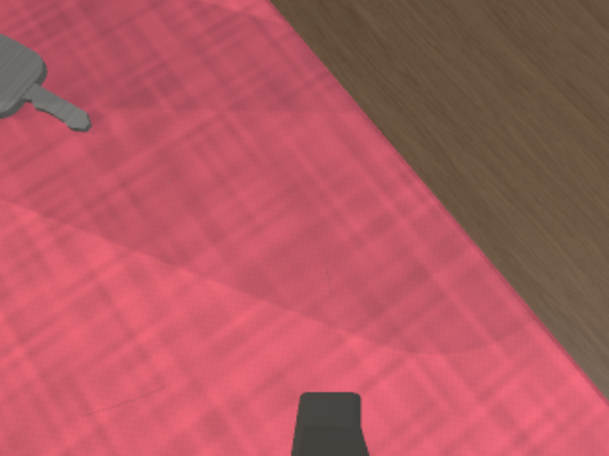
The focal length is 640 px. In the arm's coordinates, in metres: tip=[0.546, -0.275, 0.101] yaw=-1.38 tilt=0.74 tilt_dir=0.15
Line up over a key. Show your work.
Key: pixel (9, 82)
Where the gripper would land if it went straight down: (149, 429)
Gap right in the picture ≈ -0.053 m
Gap up in the picture ≈ 0.100 m
Picture right, in the arm's axes = (cos(yaw), sin(yaw)) = (cos(-1.38), sin(-1.38)) = (0.190, -0.982)
Picture up, in the arm's axes = (-sin(yaw), cos(yaw)) = (0.982, 0.190)
Move = gap right × picture right + gap up × picture up = -0.053 × (0.190, -0.982) + 0.100 × (0.982, 0.190) = (0.088, 0.071) m
Target = tip + move = (0.546, -0.275) + (0.088, 0.071) = (0.634, -0.204) m
Length of the move = √(0.088² + 0.071²) = 0.113 m
Lined up before the move (within 0.02 m)? 0.113 ≥ 0.02, so no
